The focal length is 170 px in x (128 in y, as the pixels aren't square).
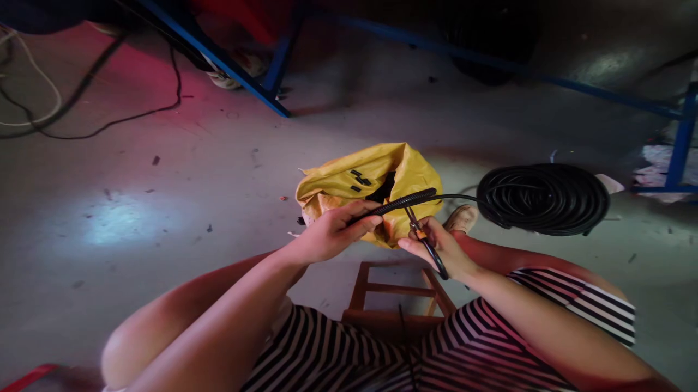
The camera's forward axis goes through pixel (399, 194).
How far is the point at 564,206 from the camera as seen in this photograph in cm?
64.5

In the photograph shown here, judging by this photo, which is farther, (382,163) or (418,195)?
(382,163)

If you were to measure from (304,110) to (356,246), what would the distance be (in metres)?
0.733

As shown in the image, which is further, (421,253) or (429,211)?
(429,211)

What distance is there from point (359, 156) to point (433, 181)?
0.280 meters

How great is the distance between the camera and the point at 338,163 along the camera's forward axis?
506 mm

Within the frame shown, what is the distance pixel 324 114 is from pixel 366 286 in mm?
823

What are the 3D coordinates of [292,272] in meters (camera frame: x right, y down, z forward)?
(-0.127, 0.123, 0.205)

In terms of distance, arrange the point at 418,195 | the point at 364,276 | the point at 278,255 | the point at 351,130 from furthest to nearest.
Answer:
1. the point at 351,130
2. the point at 364,276
3. the point at 418,195
4. the point at 278,255

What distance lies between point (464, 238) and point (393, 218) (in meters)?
0.279

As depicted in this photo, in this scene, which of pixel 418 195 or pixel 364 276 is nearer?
pixel 418 195

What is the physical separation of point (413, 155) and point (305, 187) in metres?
0.351

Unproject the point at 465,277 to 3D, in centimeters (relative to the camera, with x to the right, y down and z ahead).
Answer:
(9.3, 15.3, 24.0)

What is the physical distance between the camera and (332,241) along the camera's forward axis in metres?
0.208

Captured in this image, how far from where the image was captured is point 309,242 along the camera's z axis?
20.4 cm

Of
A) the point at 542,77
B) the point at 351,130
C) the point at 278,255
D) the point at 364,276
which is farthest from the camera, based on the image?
the point at 542,77

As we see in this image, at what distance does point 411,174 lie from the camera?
1.774 feet

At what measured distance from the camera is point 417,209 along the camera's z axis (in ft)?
1.873

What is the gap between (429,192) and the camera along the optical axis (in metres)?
0.273

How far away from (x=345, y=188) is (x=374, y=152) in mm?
190

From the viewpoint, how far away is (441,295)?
1.742 ft

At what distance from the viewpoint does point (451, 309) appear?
490 mm

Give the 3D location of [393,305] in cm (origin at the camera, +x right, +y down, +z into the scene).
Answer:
(-2.3, 63.5, 74.4)
